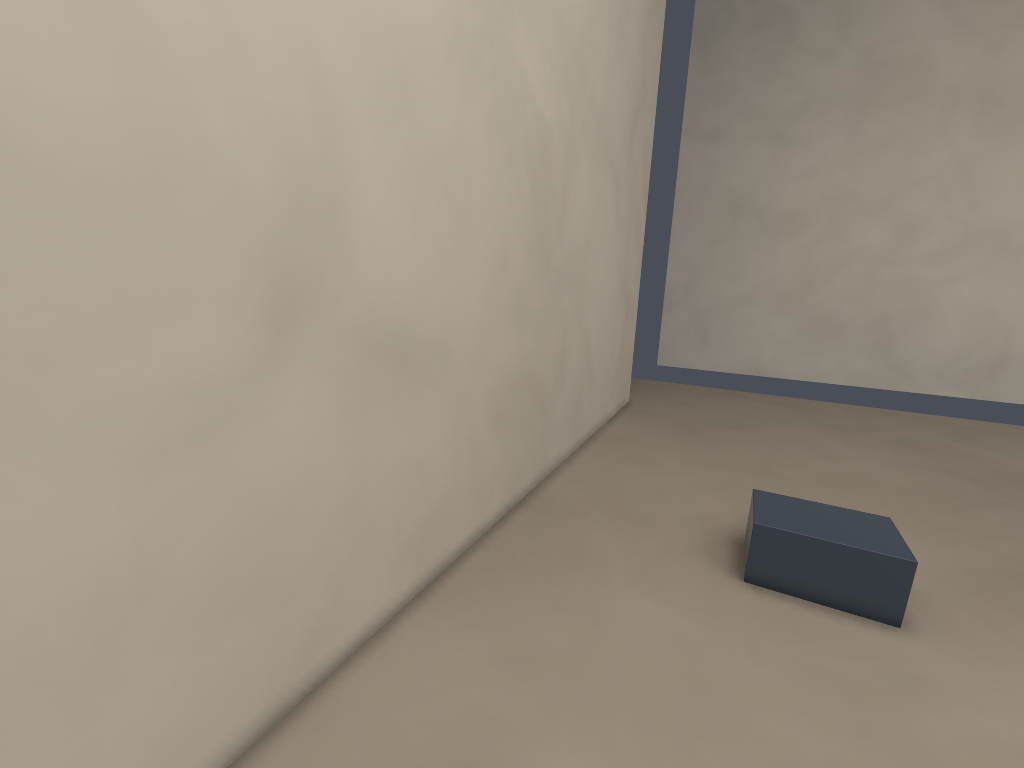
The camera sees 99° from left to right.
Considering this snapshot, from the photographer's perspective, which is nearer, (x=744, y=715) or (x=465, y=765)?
(x=465, y=765)

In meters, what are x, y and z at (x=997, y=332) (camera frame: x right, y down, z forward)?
(2.878, -0.305, 2.595)

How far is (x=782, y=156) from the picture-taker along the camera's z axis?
292.1 cm

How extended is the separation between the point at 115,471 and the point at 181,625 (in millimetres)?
195

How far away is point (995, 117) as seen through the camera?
2.444 m

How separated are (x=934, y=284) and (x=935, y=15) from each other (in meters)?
1.504

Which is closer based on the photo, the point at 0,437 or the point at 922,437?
the point at 0,437

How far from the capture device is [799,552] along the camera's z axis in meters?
0.868

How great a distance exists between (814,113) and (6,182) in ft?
12.275

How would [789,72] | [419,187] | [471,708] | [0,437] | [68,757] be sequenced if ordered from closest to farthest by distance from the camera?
[0,437] < [68,757] < [471,708] < [419,187] < [789,72]

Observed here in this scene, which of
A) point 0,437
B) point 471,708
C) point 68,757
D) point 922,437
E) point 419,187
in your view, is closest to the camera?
point 0,437

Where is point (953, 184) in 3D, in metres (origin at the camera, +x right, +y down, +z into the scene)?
(2.591, -1.171, 2.569)

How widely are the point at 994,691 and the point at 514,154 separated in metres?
1.278

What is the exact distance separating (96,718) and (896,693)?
104.1 centimetres

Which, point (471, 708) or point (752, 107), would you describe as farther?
point (752, 107)

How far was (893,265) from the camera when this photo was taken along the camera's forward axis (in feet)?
9.051

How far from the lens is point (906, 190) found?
8.753 feet

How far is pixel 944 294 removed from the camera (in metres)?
2.673

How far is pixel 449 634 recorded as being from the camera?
0.766 metres

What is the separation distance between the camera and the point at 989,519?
1.226 metres

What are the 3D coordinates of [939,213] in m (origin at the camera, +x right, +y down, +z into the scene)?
(2.557, -1.020, 2.619)

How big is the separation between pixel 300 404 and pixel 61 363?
23.4cm

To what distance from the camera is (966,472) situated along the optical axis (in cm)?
155.3
